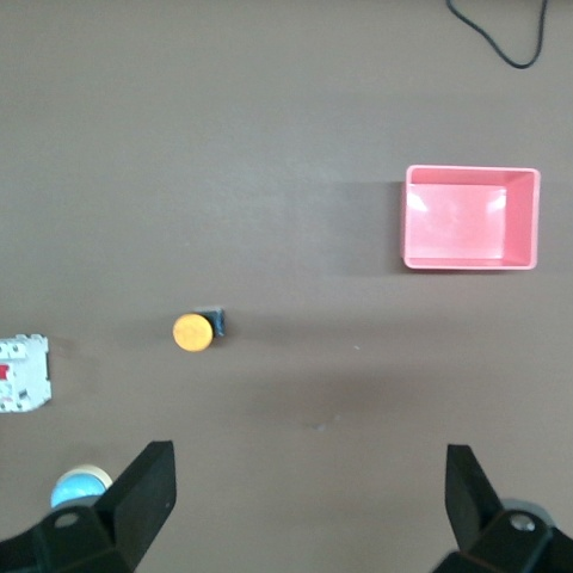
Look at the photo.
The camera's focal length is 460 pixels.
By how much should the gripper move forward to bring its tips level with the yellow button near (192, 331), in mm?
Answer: Approx. 310 mm
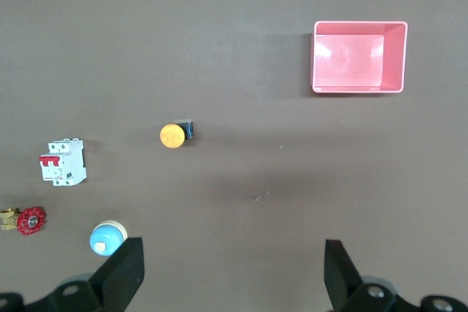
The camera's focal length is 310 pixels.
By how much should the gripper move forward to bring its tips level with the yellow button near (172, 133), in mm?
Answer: Approx. 329 mm
